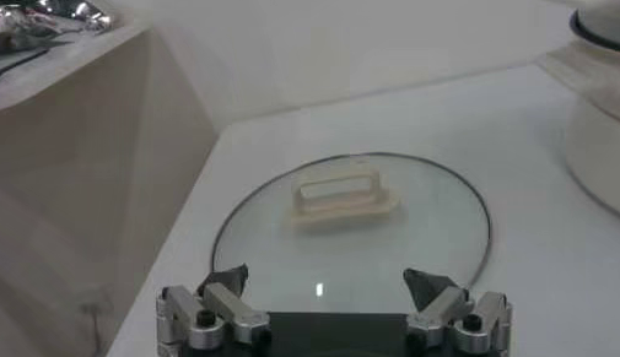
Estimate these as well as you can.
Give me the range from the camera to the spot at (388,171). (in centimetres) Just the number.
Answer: 48.6
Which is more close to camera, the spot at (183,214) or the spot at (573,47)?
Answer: spot at (573,47)
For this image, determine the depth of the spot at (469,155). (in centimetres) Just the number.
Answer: 48.0
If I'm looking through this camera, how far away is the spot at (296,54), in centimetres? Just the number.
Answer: 67.4
